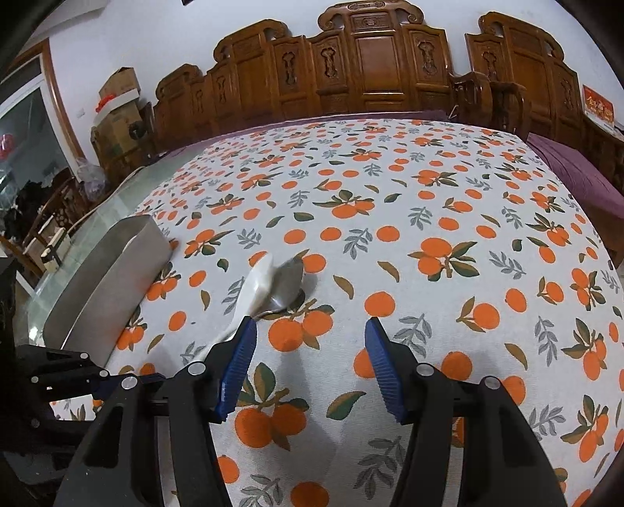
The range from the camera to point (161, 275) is 9 inches.
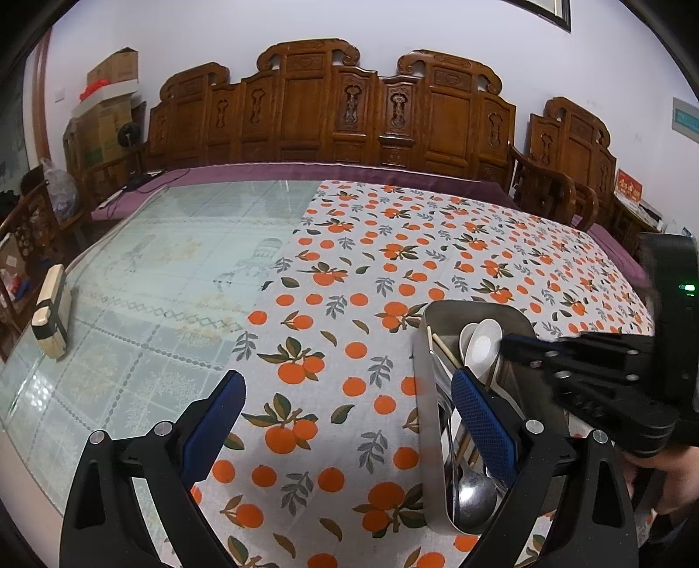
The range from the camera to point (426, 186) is 39 inches.
